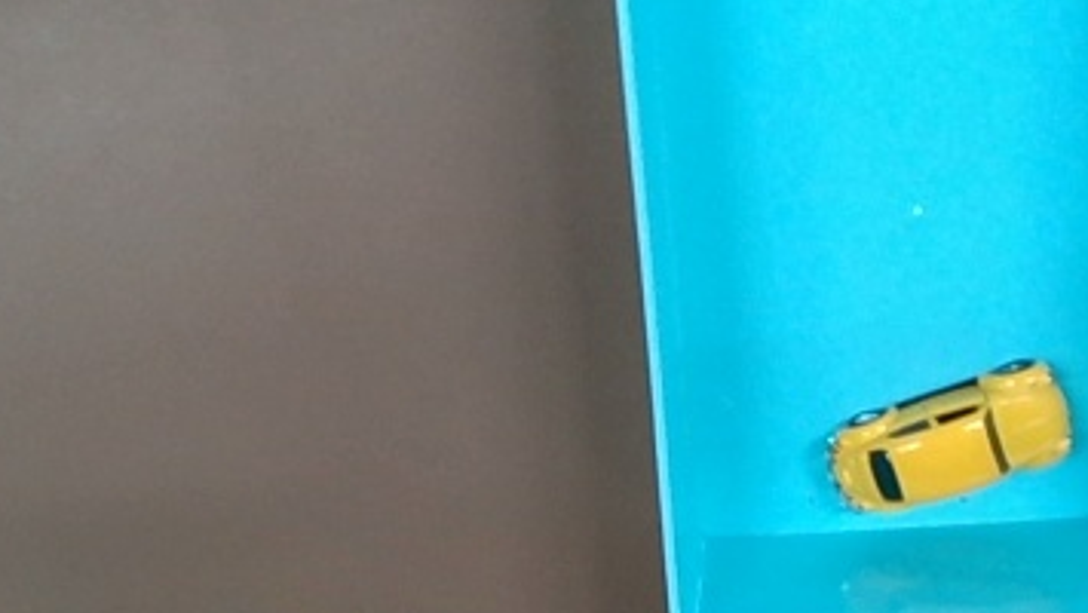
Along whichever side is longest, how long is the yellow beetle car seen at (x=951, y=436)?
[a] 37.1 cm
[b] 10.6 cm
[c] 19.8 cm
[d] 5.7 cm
b
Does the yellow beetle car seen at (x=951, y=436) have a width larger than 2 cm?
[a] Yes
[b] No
a
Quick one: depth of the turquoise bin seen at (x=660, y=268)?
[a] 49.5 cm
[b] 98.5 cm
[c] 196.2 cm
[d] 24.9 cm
a
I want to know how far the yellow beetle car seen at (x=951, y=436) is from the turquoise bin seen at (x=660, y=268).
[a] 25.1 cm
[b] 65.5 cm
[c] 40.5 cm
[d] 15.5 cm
d
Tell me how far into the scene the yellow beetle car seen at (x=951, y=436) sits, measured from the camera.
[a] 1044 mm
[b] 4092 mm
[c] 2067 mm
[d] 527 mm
d
